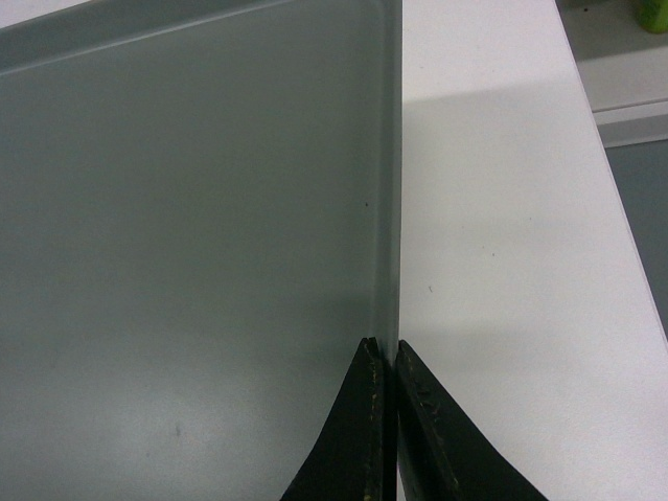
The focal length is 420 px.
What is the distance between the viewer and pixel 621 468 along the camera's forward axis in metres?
0.162

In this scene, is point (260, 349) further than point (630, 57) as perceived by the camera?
No

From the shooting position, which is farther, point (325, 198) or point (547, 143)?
point (547, 143)

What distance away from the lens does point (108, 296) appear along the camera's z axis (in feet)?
0.455

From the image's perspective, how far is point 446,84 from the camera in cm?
27.7

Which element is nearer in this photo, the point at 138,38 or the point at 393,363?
the point at 393,363

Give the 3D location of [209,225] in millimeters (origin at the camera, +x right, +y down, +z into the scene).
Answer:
(-41, -8, 138)

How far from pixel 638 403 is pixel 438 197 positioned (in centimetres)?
13.6

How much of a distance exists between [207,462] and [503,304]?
0.153 meters

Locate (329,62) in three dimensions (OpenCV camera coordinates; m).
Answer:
(-0.001, -0.067, 0.151)

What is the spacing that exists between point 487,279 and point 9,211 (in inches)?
8.58

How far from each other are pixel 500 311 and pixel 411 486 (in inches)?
5.62

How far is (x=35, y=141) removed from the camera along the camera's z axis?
191 millimetres

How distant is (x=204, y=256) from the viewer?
0.133m

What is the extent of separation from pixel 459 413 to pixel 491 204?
17.8 centimetres

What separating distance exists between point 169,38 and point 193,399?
0.528ft

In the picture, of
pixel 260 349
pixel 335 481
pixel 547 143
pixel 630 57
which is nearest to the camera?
pixel 335 481

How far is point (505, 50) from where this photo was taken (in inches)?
10.81

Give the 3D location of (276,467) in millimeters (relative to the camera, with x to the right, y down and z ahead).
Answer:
(-15, 55, 105)

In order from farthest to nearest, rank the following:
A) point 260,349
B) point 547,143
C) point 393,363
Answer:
point 547,143 > point 260,349 > point 393,363

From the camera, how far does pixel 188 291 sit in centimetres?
13.0

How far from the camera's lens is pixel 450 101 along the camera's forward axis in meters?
0.270

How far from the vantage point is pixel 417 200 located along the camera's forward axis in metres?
0.245
